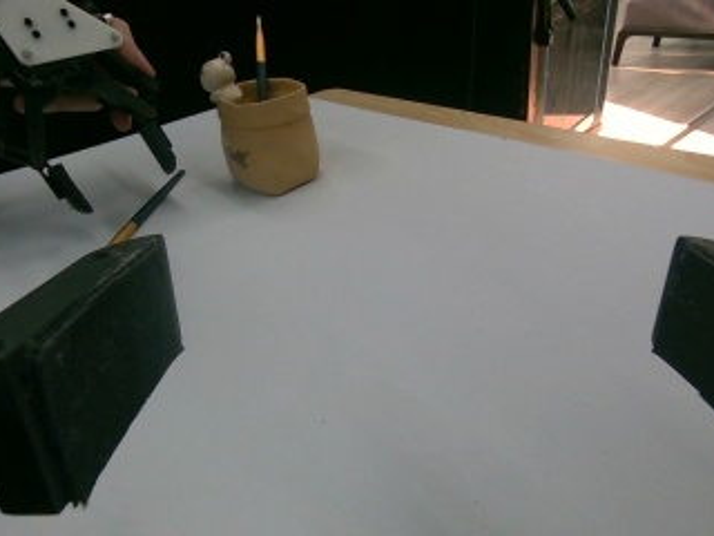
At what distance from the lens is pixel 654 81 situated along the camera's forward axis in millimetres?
2653

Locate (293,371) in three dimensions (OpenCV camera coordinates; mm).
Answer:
(-30, 49, 232)

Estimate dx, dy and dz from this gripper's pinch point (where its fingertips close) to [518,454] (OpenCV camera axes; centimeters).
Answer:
(4.4, 6.3, 6.4)

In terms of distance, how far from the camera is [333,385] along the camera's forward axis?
0.221m

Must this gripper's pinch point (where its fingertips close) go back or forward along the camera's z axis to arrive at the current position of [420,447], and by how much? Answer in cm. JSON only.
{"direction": "forward", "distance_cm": 7.4}

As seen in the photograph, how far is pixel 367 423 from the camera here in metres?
0.200

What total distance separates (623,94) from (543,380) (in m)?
2.887

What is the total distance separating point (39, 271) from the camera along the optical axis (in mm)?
353

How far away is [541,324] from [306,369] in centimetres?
11.5

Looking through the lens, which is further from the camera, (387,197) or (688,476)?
(387,197)

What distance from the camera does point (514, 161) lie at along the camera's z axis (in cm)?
39.5

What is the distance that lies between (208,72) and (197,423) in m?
0.276

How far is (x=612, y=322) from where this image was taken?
22.3 cm

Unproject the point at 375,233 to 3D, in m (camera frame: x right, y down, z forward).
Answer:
(0.013, -0.023, 0.328)

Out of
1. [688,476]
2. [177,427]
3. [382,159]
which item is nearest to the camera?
[688,476]

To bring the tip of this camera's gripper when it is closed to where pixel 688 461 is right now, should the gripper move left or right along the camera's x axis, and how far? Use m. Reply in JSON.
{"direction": "right", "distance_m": 0.099}

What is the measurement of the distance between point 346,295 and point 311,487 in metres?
0.116

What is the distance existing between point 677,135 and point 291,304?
2.306 meters

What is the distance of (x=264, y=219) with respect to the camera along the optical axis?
36.9cm

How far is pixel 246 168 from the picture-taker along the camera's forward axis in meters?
0.396

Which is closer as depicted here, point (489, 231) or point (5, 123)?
point (489, 231)

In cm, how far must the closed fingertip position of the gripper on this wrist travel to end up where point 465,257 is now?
18.4

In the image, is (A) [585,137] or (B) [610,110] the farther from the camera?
(B) [610,110]

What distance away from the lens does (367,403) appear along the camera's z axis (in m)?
0.209

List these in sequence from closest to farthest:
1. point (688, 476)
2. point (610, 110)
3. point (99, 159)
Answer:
point (688, 476), point (99, 159), point (610, 110)

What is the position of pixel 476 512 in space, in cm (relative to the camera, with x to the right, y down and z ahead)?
(4.0, 8.3, 16.1)

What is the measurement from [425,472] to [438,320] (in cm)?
8.5
